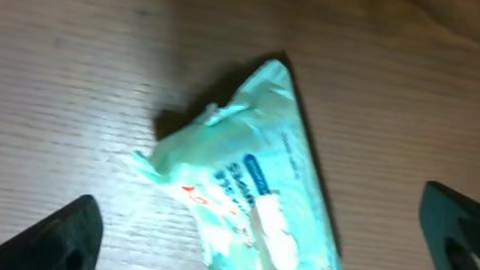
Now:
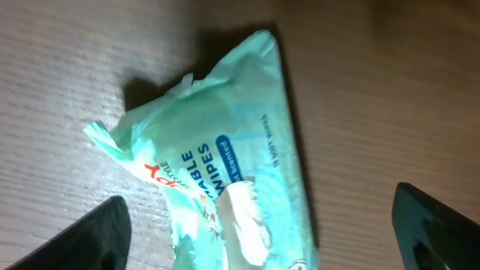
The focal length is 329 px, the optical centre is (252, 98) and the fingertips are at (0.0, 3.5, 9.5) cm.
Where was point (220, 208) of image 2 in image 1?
[252, 221]
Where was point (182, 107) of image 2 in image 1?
[211, 132]
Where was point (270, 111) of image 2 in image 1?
[288, 130]
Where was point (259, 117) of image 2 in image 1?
[279, 136]
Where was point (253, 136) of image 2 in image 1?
[275, 152]
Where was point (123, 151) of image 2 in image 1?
[162, 175]
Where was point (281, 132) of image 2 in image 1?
[299, 148]
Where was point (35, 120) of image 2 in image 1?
[76, 156]
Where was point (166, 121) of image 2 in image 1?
[197, 146]
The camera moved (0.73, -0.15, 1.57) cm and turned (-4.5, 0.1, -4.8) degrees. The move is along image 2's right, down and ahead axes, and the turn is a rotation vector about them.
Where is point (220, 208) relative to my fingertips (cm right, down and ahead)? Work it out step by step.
In image 1: (252, 221)
Lens distortion: small
Without the rotation = (252, 221) rotated by (4.5, -0.1, 4.8) degrees = (242, 192)
Shift in x = 242 - 220 = 22 px
Pixels from centre = 242 - 252 = -10 px
Depth = (focal length × move right - pixels from centre × move ahead) / shift = (329 × 0.73 - (-10) × 1.57) / 22 = (240.17 - (-15.7)) / 22 = 255.87 / 22 = 11.6 cm
Right of the camera = (x - centre x) × depth / focal length = (220 - 252) × 11.6 / 329 = -1.1 cm
Down from the camera = (y - centre y) × depth / focal length = (208 - 98) × 11.6 / 329 = 3.9 cm
From the fingertips = (right, down, depth) - fingertips = (-1.1, 3.9, 11.6) - (0.0, 3.5, 9.5) = (-1.1, 0.4, 2.1) cm
Is that point where the fingertips would close? no
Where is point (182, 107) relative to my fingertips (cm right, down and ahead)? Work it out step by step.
In image 1: (211, 132)
Lens distortion: small
Without the rotation = (211, 132) rotated by (4.5, -0.1, 4.8) degrees = (209, 103)
Shift in x = 209 - 182 = 27 px
Pixels from centre = 209 - 252 = -43 px
Depth = (focal length × move right - pixels from centre × move ahead) / shift = (329 × 0.73 - (-43) × 1.57) / 27 = (240.17 - (-67.51)) / 27 = 307.68 / 27 = 11.4 cm
Right of the camera = (x - centre x) × depth / focal length = (182 - 252) × 11.4 / 329 = -2.4 cm
Down from the camera = (y - centre y) × depth / focal length = (107 - 98) × 11.4 / 329 = 0.3 cm
From the fingertips = (right, down, depth) - fingertips = (-2.4, 0.3, 11.4) - (0.0, 3.5, 9.5) = (-2.4, -3.2, 1.9) cm
Is that point where the fingertips would close? no
